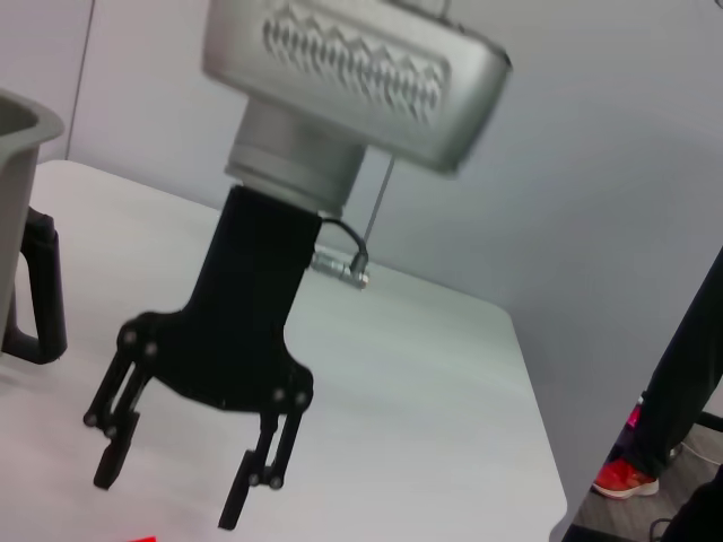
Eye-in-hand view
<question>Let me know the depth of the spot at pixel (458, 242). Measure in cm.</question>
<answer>That's 83cm.</answer>
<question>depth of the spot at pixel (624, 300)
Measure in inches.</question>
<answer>The depth is 33in.</answer>
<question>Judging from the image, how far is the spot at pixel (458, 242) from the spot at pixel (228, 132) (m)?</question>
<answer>Close to 0.30m.</answer>
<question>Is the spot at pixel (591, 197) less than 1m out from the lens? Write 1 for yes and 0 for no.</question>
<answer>1</answer>
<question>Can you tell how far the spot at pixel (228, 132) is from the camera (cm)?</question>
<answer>Maybe 82cm.</answer>
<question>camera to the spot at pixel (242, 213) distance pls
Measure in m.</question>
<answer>The camera is 0.28m from the spot at pixel (242, 213).</answer>
